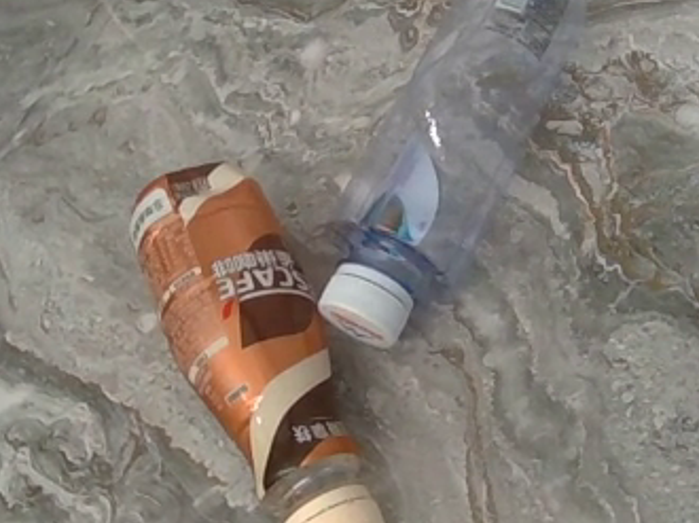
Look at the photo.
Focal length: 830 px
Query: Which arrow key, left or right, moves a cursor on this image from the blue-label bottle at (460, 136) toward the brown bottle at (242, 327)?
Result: left
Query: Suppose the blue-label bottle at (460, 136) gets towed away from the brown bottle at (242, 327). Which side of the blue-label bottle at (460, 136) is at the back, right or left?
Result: left
